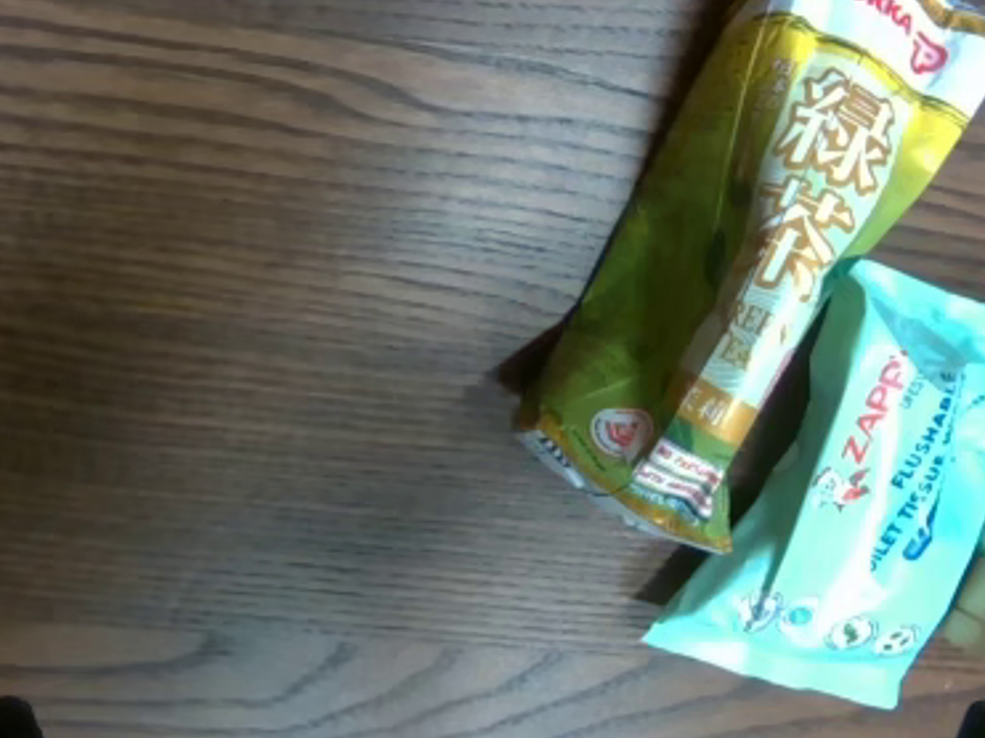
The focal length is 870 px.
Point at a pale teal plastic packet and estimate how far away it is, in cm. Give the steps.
Location: (811, 611)
Opposite edges: (782, 683), (980, 304)
Size in the image = √((980 - 782)² + (683 - 304)²) = 428 px
True size ≈ 11.5 cm
Distance from the camera = focal length × true size / size in the image = 870 × 11.5 / 428 = 23.4 cm
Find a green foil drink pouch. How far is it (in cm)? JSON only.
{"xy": [853, 67], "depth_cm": 17.1}
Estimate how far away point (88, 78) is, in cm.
20.5
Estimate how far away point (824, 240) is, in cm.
17.2
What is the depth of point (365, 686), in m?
0.259
